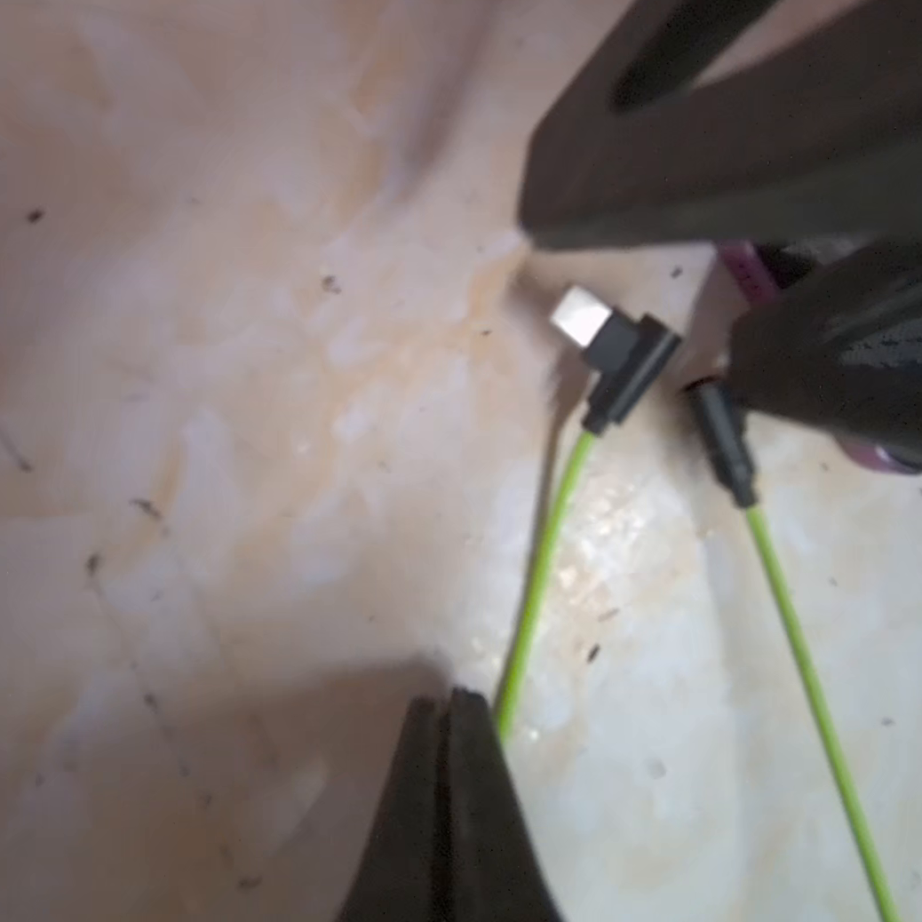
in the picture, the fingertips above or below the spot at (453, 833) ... above
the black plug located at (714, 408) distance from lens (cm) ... 11
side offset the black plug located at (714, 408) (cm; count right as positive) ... 5
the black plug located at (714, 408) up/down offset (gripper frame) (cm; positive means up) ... 4
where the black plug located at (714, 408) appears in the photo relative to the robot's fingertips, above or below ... above
